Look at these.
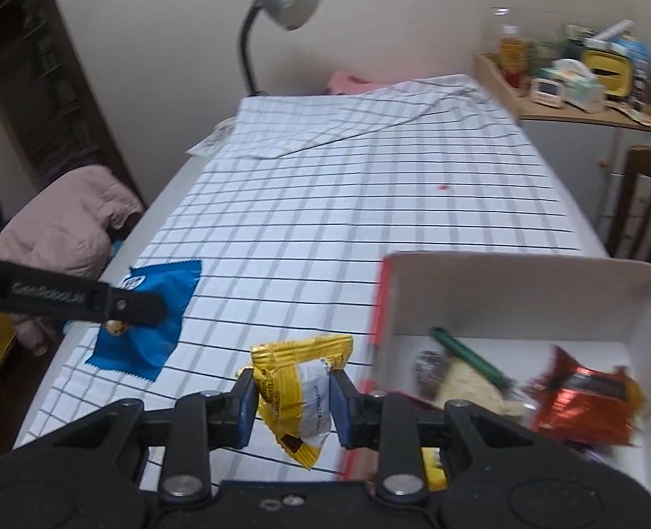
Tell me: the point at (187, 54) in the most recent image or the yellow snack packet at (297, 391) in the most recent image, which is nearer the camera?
The yellow snack packet at (297, 391) in the most recent image

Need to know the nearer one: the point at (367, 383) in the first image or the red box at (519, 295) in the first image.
The point at (367, 383) in the first image

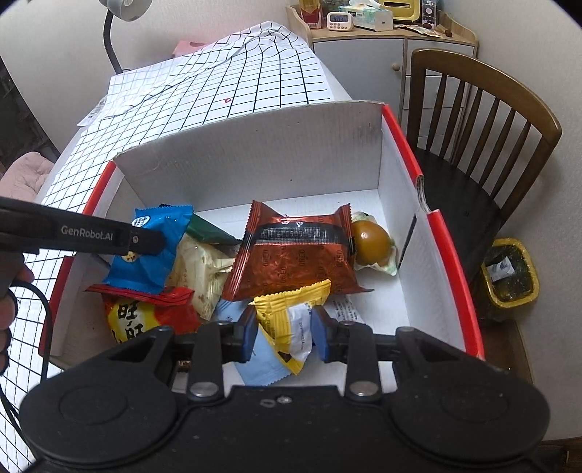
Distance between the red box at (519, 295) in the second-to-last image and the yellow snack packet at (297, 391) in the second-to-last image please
0.268 m

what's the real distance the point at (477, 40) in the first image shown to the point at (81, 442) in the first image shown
1.191 m

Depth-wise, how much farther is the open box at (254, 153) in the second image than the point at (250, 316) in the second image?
0.134 m

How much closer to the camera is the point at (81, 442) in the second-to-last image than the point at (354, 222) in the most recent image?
0.154 m

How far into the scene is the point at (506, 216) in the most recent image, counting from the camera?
0.584 m

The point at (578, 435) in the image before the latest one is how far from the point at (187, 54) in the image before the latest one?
1.281 m

